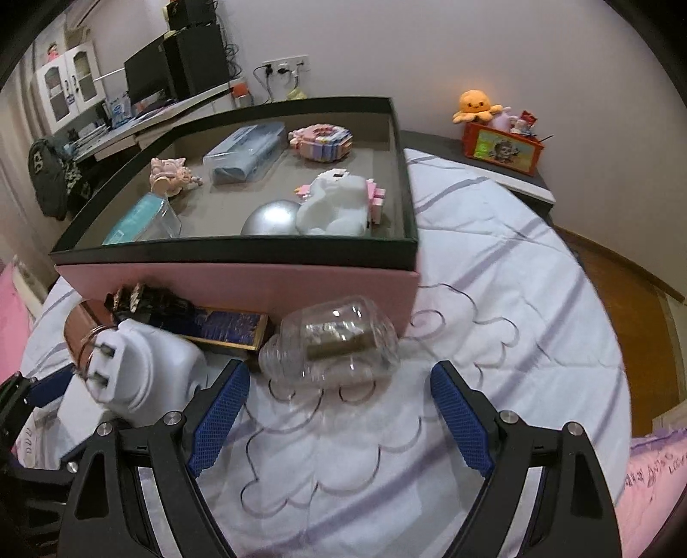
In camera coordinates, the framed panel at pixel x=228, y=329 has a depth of 5 inches.
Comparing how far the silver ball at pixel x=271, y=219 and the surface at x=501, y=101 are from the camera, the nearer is the silver ball at pixel x=271, y=219.
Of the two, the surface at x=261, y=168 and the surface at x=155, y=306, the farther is the surface at x=261, y=168.
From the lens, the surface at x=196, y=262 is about 4 inches away.
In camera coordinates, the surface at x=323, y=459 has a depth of 4 inches.
